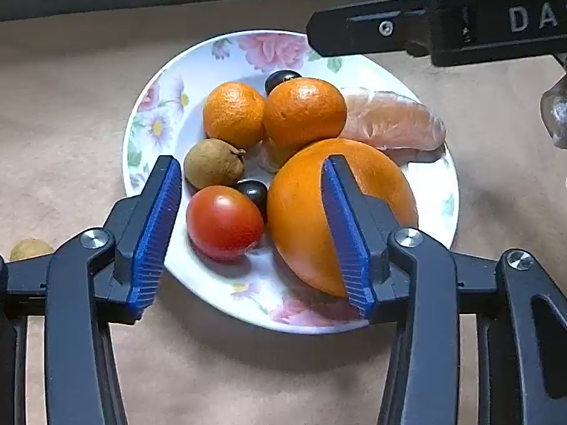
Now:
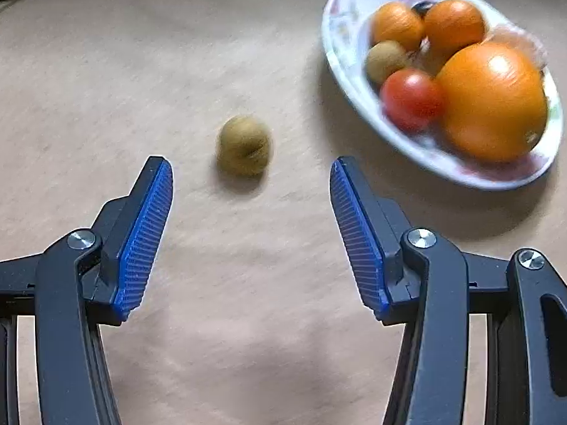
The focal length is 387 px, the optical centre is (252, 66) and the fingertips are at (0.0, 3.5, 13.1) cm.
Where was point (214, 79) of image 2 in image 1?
[24, 185]
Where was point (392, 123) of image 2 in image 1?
[199, 251]
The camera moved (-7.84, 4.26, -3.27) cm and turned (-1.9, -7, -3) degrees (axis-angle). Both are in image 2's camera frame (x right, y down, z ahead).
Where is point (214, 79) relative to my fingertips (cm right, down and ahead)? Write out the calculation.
In image 1: (24, 185)
Lens distortion: too large to triangulate
Estimated depth: about 21.5 cm
Right of the camera = (x - centre x) * depth / focal length = (214 - 252) * 21.5 / 387 = -2.1 cm
Down from the camera = (y - centre y) * depth / focal length = (79 - 66) * 21.5 / 387 = 0.7 cm
From the fingertips = (right, down, depth) - fingertips = (-2.1, 0.7, 21.5) - (0.0, 3.5, 13.1) = (-2.1, -2.8, 8.4) cm
Is that point where the fingertips would close? no
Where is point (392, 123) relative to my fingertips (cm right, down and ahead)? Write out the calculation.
In image 1: (199, 251)
Lens distortion: too large to triangulate
Estimated depth: about 18.4 cm
Right of the camera: about 7.1 cm
Down from the camera: about 2.9 cm
From the fingertips = (right, down, depth) - fingertips = (7.1, 2.9, 18.4) - (0.0, 3.5, 13.1) = (7.1, -0.6, 5.3) cm
Is that point where the fingertips would close? no
